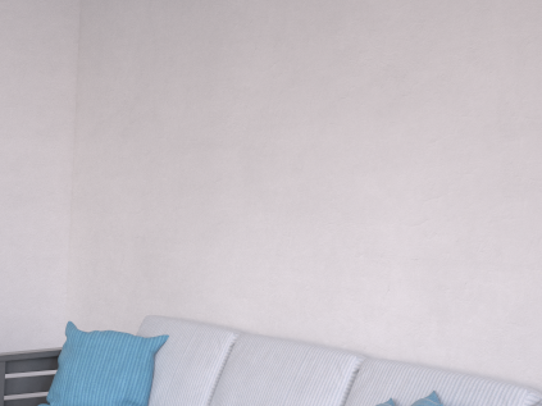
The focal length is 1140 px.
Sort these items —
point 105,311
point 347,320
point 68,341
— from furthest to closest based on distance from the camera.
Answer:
1. point 105,311
2. point 68,341
3. point 347,320

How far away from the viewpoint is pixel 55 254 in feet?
18.2

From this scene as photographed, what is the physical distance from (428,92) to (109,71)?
2140mm

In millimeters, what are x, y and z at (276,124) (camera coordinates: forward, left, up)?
(4244, -16, 288)

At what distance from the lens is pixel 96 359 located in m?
4.28

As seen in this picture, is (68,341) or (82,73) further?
(82,73)

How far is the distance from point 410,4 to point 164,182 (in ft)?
5.15

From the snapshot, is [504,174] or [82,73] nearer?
[504,174]

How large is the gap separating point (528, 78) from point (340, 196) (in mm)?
860

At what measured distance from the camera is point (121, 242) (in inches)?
203

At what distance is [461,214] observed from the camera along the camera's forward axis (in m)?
3.47

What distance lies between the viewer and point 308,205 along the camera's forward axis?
160 inches

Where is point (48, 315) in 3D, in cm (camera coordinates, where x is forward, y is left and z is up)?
(552, 110, -56)

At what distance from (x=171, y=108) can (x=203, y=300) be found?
2.82ft

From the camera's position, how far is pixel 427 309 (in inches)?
140

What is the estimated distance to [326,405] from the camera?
3.53 m

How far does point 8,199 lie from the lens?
5.39 metres

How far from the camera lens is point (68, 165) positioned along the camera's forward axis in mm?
5579

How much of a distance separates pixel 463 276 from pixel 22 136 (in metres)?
2.71

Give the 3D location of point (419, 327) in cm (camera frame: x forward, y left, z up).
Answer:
(358, -46, -39)

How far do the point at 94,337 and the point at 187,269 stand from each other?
0.54 meters

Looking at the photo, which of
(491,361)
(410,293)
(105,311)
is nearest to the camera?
(491,361)
